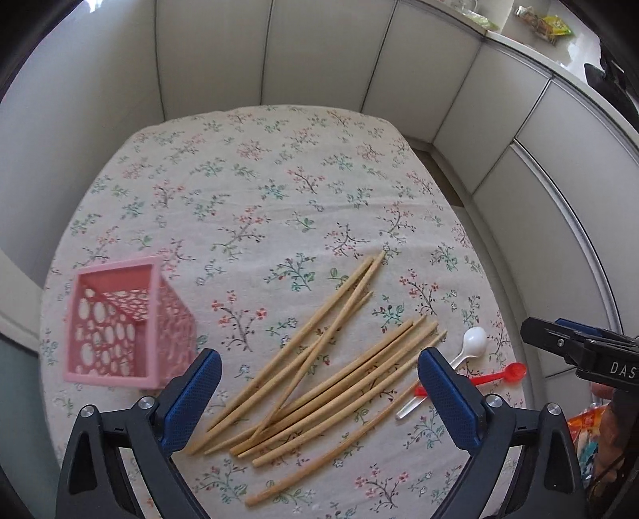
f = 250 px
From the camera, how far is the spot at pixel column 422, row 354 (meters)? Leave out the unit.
0.106
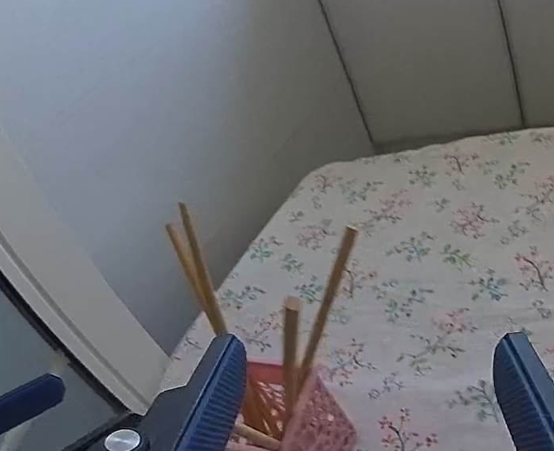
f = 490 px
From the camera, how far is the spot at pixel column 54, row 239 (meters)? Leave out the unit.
0.430
